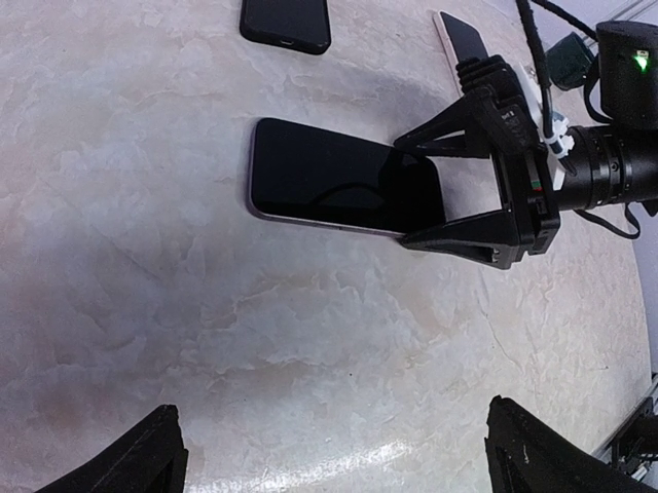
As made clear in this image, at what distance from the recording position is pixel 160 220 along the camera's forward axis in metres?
0.184

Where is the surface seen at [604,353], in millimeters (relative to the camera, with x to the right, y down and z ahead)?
(351, 137, 360)

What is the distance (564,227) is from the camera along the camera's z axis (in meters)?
0.376

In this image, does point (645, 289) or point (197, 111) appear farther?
point (645, 289)

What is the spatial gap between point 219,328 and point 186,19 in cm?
22.7

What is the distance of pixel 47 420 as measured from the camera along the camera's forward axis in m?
0.128

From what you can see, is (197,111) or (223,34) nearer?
(197,111)

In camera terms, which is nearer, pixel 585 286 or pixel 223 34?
pixel 223 34

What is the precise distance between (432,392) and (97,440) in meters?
0.208

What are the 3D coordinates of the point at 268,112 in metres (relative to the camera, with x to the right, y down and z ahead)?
(-0.042, -0.091, 0.233)

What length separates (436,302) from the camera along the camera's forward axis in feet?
0.826

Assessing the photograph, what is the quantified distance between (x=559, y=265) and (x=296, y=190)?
0.308 metres

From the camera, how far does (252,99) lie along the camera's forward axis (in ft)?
0.755

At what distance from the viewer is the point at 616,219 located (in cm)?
48.7

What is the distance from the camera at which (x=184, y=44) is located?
0.218m

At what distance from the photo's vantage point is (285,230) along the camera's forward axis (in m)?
0.215

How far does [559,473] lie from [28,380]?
0.703ft
